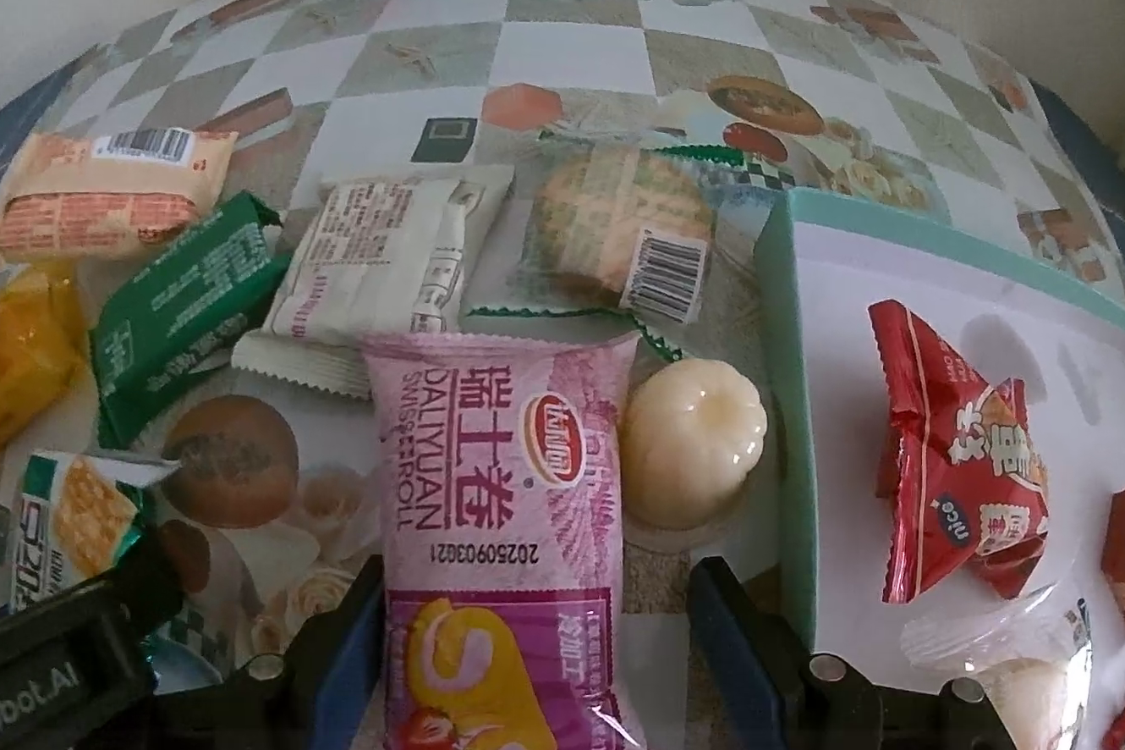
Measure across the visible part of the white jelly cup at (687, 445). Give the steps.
True size ≈ 3.1 cm
Endpoints: (620, 445), (764, 445)
Size in pixels = 764 - 620 = 144 px
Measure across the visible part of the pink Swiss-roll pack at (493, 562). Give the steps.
True size ≈ 4.7 cm
Endpoints: (384, 563), (623, 562)
Size in pixels = √((623 - 384)² + (563 - 562)²) = 239 px
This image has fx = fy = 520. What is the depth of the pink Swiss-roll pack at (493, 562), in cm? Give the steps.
Distance = focal length × true size / size in pixels = 520 × 4.7 / 239 = 10.2 cm
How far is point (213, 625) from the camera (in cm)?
12.0
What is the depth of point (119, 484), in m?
0.109
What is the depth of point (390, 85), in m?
0.183
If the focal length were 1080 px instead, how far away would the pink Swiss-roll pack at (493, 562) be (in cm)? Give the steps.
Distance = focal length × true size / size in pixels = 1080 × 4.7 / 239 = 21.2 cm
